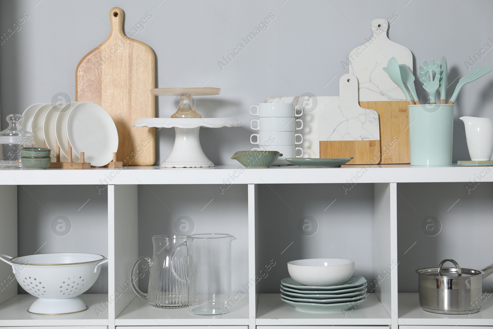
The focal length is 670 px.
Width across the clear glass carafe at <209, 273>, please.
0.14 m

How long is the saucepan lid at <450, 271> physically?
0.18 m

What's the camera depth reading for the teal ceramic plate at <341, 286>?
1.70 m

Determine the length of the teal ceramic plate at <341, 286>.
0.21 m

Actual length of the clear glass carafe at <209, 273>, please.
0.20 m

